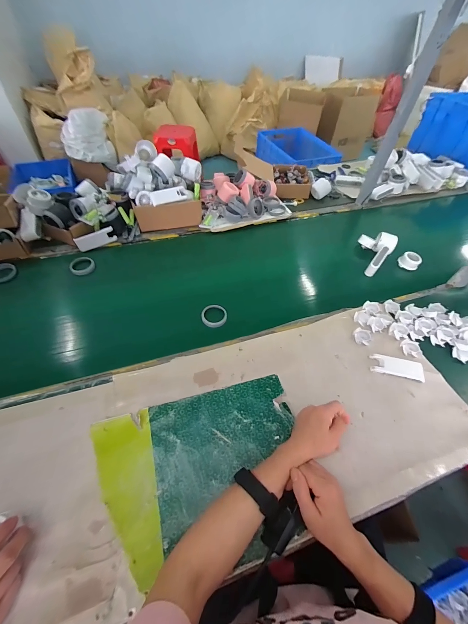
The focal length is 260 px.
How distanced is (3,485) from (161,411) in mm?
228

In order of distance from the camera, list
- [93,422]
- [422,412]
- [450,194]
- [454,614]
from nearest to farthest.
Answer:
[93,422], [422,412], [454,614], [450,194]

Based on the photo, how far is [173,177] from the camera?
0.774m

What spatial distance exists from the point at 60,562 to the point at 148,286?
1.961 feet

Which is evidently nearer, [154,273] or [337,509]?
[337,509]

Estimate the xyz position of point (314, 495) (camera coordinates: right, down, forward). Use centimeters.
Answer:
(11.0, 25.3, 35.6)

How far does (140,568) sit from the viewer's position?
342 millimetres

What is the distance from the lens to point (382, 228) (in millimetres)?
1020

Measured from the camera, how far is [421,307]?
2.084 ft

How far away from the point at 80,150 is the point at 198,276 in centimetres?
195.1

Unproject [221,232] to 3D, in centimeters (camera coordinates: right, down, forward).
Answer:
(-4.1, -25.0, 81.0)

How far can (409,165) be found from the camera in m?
0.977

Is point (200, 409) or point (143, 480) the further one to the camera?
point (200, 409)

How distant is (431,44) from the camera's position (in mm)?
626

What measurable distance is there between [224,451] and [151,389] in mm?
175

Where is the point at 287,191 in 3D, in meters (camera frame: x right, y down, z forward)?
(0.194, -0.435, 0.932)

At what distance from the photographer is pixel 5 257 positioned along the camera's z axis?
687 mm

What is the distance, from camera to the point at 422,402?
0.499 meters

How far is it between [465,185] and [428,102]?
17.64 inches

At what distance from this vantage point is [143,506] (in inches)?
14.78

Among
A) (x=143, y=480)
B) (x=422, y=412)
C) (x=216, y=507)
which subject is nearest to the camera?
(x=216, y=507)

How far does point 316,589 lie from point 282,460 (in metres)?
0.210

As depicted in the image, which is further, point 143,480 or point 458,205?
point 458,205
